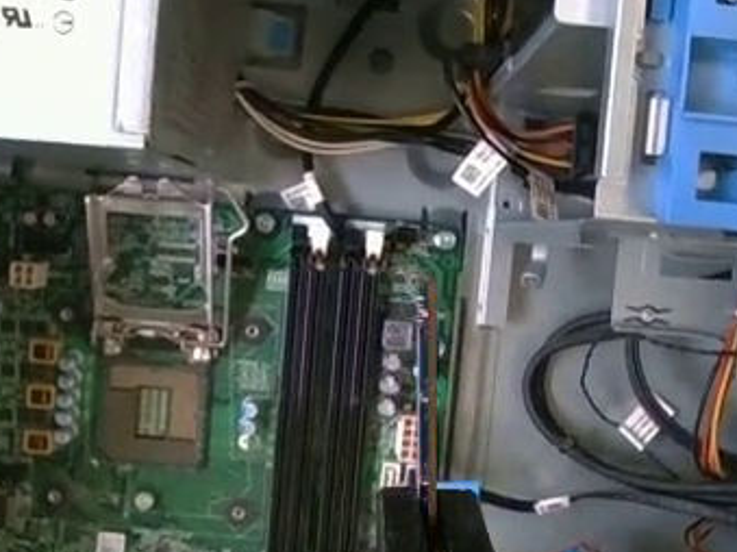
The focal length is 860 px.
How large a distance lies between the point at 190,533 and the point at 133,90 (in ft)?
0.701

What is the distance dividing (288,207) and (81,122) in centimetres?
15.7

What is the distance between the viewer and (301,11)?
351 mm

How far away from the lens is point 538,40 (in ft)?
0.735

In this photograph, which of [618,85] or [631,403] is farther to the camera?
[631,403]

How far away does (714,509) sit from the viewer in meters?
0.328

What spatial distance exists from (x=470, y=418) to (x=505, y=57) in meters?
0.158

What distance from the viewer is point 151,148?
20.6 cm

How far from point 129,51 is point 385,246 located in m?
0.158

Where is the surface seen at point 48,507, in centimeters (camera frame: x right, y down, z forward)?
(-13.1, 9.5, 35.1)

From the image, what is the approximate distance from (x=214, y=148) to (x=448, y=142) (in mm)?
99

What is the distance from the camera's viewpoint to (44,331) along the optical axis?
13.63 inches

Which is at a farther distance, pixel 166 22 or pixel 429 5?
pixel 429 5

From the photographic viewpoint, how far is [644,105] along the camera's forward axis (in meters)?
0.199

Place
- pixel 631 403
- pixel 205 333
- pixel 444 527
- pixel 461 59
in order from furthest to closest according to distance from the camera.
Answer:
1. pixel 631 403
2. pixel 205 333
3. pixel 461 59
4. pixel 444 527

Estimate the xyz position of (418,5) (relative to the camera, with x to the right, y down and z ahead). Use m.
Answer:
(0.020, -0.111, 0.351)

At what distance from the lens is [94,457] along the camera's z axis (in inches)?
13.77

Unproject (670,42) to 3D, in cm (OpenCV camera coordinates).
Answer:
(6.9, -5.4, 19.7)

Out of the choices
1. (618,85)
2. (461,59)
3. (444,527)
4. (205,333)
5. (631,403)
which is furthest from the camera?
(631,403)

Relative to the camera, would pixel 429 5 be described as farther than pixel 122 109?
Yes

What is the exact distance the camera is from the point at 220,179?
1.049 ft

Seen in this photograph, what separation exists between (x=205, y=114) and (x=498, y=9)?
0.113m

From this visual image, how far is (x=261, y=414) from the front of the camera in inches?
13.78
